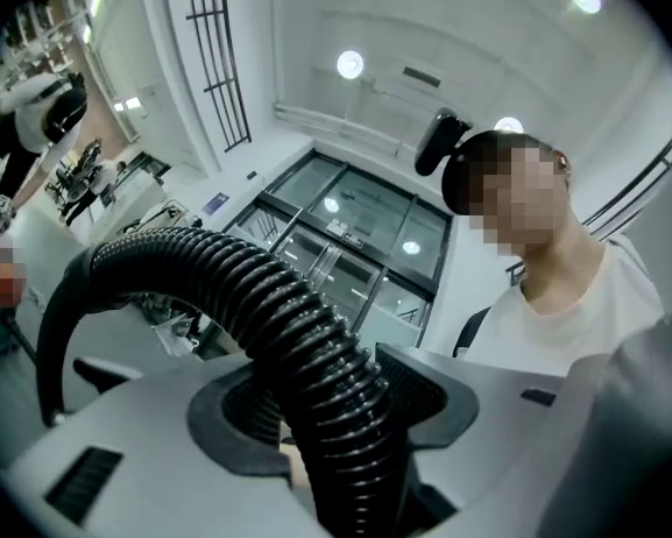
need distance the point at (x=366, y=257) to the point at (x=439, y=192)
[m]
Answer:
2.182 m
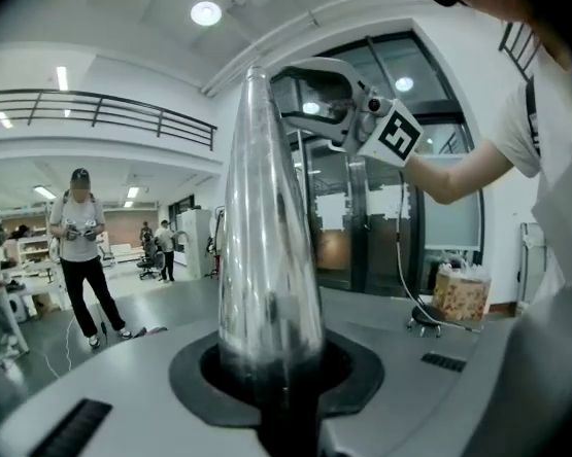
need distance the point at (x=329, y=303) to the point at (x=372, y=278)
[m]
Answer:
0.785 m
